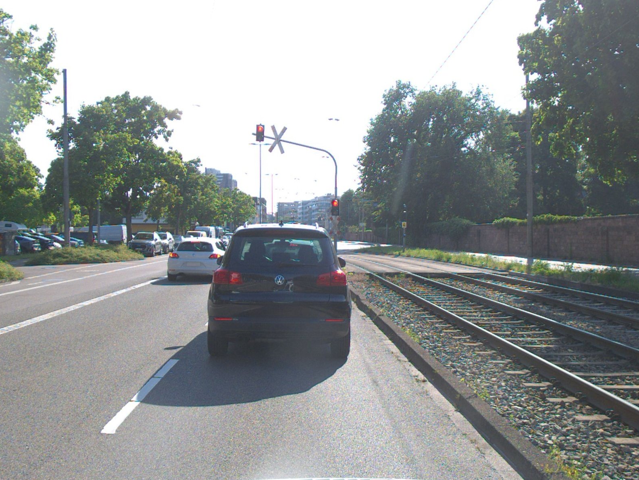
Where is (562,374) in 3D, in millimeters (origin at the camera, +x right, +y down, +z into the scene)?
(2663, 1400, 7168)

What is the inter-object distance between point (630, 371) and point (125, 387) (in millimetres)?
5827

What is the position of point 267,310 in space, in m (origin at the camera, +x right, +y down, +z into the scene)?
(-0.61, 0.78, 7.61)

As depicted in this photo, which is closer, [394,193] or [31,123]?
[31,123]

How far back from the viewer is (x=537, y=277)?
2239cm

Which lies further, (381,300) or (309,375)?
(381,300)

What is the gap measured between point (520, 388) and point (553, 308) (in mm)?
7815

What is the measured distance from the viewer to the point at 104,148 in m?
42.3

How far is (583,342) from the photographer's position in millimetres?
9756

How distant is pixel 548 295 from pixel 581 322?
234 inches

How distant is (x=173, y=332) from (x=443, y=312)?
5.47 m

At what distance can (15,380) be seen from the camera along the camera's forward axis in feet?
22.3

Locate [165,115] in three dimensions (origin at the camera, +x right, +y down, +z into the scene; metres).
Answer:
(-12.28, -9.47, 51.81)

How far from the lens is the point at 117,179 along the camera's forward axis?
47613 mm

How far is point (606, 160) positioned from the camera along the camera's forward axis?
90.9 feet

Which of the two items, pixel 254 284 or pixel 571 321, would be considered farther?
pixel 571 321

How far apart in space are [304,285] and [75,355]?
314 centimetres

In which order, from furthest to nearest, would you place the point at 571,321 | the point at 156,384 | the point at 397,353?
1. the point at 571,321
2. the point at 397,353
3. the point at 156,384

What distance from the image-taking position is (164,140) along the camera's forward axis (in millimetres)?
52325

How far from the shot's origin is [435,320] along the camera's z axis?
12.1m

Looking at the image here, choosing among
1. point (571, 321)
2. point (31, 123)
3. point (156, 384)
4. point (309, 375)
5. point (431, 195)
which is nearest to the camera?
point (156, 384)

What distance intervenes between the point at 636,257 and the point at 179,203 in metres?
51.8

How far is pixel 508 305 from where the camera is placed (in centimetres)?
1364
